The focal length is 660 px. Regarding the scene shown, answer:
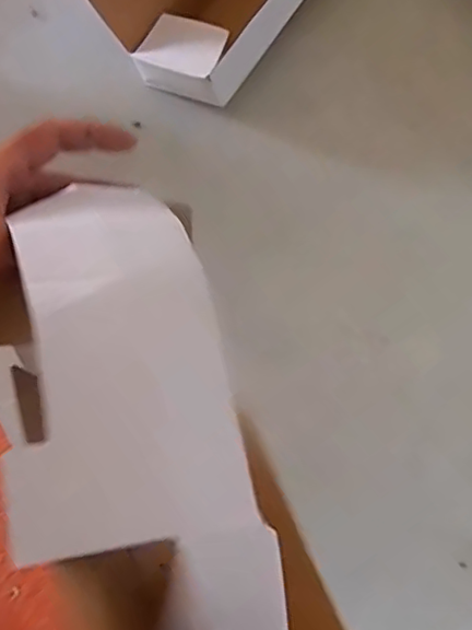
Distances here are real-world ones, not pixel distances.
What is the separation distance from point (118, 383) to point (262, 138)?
378 mm

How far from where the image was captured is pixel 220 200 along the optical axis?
57.9 cm

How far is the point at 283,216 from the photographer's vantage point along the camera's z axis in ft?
1.89

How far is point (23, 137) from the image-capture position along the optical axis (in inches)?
12.57

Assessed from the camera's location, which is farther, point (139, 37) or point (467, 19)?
point (467, 19)

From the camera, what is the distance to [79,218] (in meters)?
0.31

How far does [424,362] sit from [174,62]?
1.044 feet

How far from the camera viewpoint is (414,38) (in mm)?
614

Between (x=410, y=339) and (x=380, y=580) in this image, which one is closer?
(x=380, y=580)

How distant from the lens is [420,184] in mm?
593

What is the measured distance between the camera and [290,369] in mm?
535

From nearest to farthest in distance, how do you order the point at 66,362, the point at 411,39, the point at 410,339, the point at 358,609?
the point at 66,362
the point at 358,609
the point at 410,339
the point at 411,39

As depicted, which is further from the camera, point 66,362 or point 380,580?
point 380,580

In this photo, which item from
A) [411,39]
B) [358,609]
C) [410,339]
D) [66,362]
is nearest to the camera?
[66,362]

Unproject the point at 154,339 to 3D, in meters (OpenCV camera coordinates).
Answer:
(-0.036, 0.010, 0.286)

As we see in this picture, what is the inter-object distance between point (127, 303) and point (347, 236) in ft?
1.09

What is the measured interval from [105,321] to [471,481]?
357 mm

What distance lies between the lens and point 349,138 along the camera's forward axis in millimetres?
597

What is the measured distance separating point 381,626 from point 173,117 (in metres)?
0.45

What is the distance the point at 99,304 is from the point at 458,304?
37.7 centimetres

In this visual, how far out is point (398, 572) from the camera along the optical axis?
50.7 centimetres

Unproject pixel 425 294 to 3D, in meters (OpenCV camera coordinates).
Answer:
(0.156, -0.018, 0.567)

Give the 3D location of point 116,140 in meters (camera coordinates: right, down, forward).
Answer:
(-0.065, -0.095, 0.348)
